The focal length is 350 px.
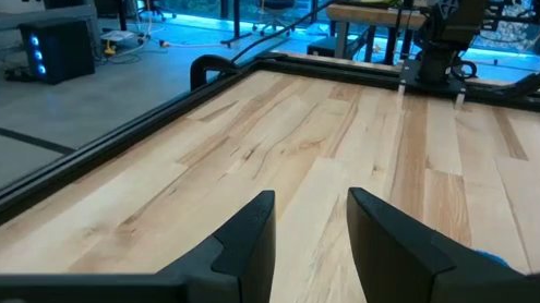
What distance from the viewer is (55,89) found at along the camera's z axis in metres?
2.83

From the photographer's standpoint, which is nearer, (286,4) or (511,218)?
(511,218)

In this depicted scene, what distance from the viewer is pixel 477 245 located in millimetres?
323

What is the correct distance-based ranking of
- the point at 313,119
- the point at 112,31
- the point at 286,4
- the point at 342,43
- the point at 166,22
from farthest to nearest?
1. the point at 166,22
2. the point at 286,4
3. the point at 112,31
4. the point at 342,43
5. the point at 313,119

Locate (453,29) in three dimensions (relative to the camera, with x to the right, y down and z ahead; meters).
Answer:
(0.322, -0.214, 0.605)

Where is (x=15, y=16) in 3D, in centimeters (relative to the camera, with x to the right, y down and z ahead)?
(-196.0, -103.9, 271.2)

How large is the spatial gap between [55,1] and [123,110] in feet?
4.50

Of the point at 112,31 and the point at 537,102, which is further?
the point at 112,31

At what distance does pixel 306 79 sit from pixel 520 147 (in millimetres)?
406

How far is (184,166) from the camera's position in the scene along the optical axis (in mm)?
427

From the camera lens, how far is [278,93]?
665 millimetres

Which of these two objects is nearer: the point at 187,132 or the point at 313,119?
the point at 187,132

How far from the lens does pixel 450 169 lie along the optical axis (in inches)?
17.29

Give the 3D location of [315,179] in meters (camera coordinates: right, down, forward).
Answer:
(0.053, 0.032, 0.412)

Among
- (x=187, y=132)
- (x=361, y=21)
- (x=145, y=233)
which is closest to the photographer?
(x=145, y=233)

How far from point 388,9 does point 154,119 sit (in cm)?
164.5

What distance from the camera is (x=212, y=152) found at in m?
0.46

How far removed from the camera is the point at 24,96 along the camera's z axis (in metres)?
2.67

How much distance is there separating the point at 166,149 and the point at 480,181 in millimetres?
392

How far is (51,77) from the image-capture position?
9.391 ft

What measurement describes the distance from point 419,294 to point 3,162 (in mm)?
2301

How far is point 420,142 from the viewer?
504mm

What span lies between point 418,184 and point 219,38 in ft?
13.96
